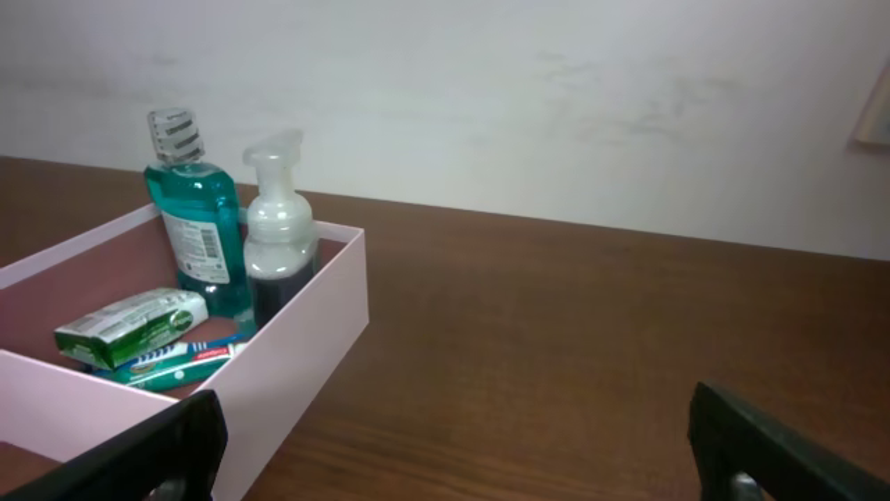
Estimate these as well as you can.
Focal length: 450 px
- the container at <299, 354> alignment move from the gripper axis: 9 centimeters to the left / 11 centimeters down
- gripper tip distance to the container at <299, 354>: 21 centimeters
